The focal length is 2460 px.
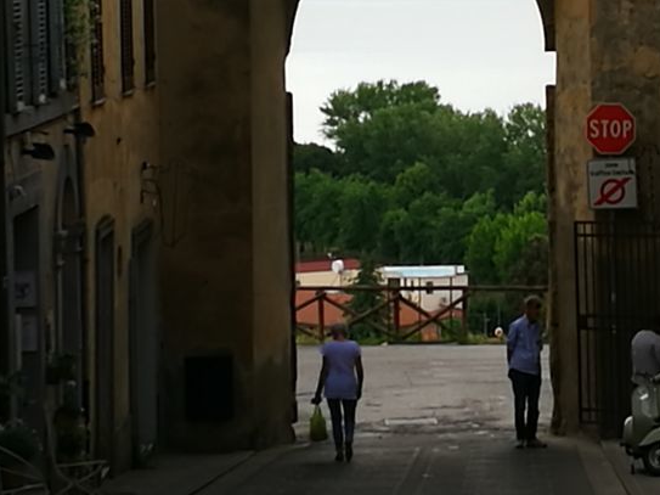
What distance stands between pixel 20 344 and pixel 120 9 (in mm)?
6452

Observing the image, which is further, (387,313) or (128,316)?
(387,313)

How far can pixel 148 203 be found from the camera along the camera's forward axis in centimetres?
2750

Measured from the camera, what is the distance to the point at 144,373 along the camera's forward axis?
1075 inches

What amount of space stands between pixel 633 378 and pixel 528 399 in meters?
2.90

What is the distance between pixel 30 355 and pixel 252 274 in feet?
26.2

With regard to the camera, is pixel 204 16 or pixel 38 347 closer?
pixel 38 347

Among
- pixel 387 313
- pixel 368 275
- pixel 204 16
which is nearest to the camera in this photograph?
pixel 204 16

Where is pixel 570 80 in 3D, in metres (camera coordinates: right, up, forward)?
(2.79, 1.93, 28.41)

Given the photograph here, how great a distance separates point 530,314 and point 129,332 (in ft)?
14.1

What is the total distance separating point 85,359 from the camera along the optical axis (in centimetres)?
2311

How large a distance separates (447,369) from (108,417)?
15.2m

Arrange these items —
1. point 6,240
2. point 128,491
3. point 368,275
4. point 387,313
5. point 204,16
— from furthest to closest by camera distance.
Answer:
point 368,275, point 387,313, point 204,16, point 128,491, point 6,240

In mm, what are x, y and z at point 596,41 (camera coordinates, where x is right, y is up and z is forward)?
(3036, 2343, 27944)

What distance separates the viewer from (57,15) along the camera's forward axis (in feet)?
70.9

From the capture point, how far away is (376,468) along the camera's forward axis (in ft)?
84.2

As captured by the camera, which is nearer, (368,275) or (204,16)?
(204,16)

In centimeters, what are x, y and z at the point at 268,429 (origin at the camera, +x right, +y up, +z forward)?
(-72, -214, 2926)

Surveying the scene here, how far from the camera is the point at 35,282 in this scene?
20319mm

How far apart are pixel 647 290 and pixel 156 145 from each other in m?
5.82

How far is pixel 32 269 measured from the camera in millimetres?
20837

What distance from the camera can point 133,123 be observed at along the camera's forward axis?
86.6ft

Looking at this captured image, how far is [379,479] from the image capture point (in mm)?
24273
